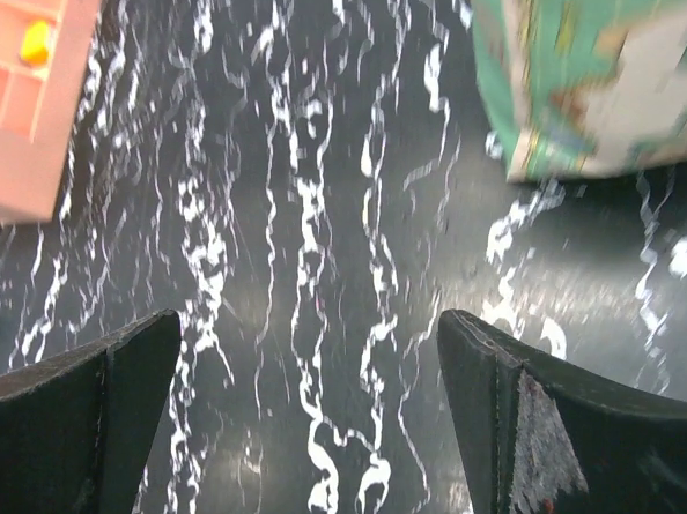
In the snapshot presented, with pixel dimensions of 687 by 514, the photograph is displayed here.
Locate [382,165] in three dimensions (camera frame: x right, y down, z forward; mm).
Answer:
(31, -73, 366)

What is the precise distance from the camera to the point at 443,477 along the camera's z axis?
0.976ft

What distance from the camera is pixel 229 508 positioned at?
0.352 m

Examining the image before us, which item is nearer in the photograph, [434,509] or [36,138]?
[434,509]

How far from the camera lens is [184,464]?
37.7cm

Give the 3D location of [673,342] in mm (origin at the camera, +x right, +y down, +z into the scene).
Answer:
(193, 50, 266)

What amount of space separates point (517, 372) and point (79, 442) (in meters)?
0.087

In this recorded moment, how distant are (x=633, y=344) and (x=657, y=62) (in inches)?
7.04

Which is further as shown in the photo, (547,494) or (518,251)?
(518,251)

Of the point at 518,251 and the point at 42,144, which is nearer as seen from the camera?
the point at 518,251

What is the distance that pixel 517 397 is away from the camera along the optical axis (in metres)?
0.092

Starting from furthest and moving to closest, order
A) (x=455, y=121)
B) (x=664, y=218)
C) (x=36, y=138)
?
(x=36, y=138) → (x=455, y=121) → (x=664, y=218)

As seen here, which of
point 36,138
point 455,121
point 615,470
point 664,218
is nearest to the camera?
point 615,470

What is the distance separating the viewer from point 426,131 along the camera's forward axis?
358 millimetres

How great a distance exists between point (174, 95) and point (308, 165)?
19.9cm

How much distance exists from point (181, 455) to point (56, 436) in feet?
1.134

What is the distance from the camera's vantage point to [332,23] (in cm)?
42.0

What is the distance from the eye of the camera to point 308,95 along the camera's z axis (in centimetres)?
41.2

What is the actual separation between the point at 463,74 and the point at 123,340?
1.086 feet

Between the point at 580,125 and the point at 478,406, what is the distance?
168 mm

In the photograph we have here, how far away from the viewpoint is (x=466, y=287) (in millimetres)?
319

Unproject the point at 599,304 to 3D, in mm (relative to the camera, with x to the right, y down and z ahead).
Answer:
(160, 30, 285)

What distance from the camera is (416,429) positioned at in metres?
0.311
